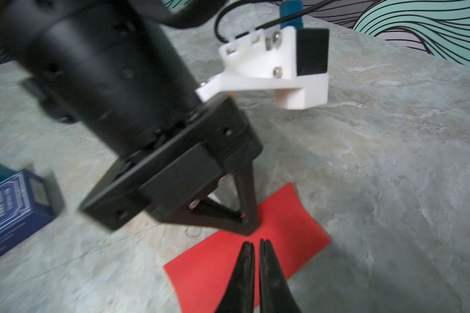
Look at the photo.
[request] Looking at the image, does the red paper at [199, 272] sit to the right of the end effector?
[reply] nope
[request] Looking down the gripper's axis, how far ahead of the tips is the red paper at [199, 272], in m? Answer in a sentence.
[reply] The along-axis distance from the fingertips to the red paper at [199, 272] works out to 0.022m.
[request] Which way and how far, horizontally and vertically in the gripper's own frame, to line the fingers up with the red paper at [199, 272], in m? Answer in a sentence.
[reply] To line the gripper up with the red paper at [199, 272] in its own frame, it should move 0.043m left and 0.051m down.
